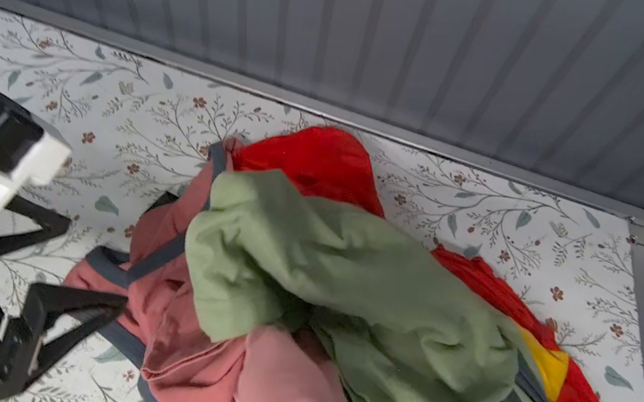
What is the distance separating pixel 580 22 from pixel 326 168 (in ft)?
1.021

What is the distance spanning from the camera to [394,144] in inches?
25.04

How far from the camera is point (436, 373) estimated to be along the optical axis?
0.967 ft

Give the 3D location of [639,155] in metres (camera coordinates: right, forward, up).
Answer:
(0.411, 0.593, 0.056)

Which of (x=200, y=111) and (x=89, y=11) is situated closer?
(x=200, y=111)

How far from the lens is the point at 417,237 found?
1.879 feet

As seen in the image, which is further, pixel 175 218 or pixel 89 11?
pixel 89 11

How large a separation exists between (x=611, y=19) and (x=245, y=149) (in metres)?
0.420

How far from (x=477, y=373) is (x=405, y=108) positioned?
1.364 feet

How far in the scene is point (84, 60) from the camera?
631 mm

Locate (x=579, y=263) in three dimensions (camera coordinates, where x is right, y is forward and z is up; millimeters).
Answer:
(325, 585, -73)

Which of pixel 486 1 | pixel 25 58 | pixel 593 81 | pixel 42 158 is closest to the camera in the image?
pixel 42 158

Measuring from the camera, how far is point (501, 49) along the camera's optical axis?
528 millimetres

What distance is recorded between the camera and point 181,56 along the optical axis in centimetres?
68.0

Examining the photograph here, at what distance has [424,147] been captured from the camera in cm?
64.9

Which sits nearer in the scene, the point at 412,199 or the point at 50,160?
the point at 50,160

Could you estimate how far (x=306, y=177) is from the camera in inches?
21.49

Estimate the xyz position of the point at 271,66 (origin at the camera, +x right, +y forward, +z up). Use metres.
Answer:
(-0.074, 0.658, 0.185)

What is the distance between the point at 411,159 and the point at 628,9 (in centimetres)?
28.5

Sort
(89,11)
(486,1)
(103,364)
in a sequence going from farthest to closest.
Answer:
(89,11), (486,1), (103,364)

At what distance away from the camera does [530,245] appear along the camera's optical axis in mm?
588

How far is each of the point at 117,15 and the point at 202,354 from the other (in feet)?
1.730

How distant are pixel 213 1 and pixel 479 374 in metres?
0.519
